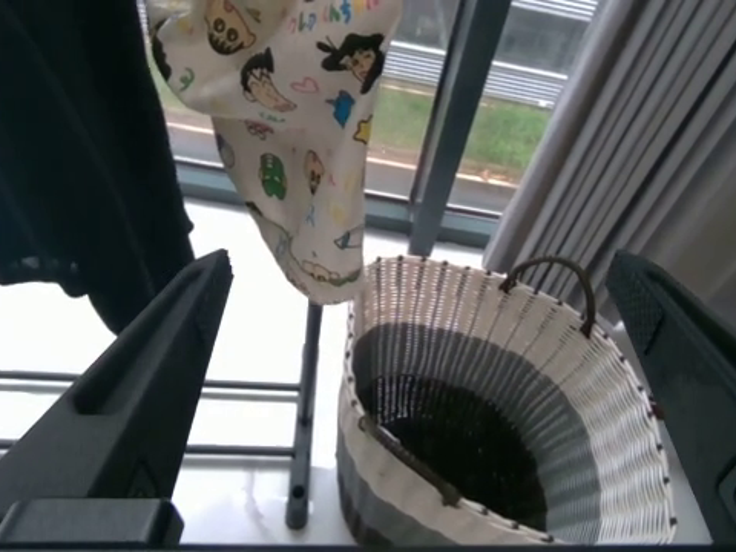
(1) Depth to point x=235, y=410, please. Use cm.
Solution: 104.0 cm
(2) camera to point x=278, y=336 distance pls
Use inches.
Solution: 46.0 in
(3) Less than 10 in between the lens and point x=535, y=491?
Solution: no
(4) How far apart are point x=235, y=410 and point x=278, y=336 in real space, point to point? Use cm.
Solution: 20.0 cm
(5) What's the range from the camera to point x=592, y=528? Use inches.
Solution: 27.0 in
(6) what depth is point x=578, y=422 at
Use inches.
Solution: 30.6 in
